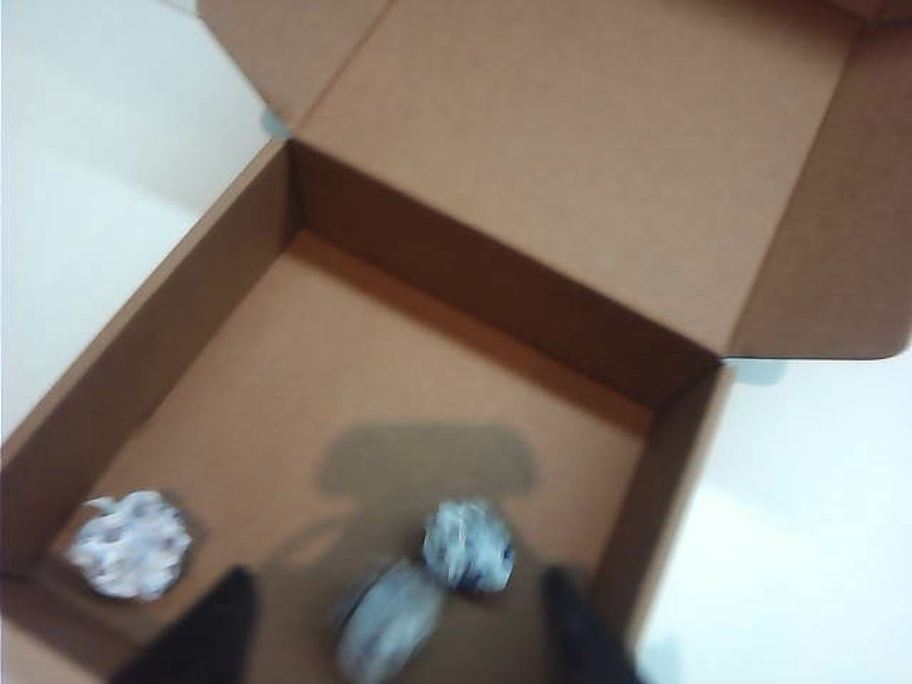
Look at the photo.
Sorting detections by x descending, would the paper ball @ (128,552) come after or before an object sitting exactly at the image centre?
after
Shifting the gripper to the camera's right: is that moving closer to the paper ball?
no
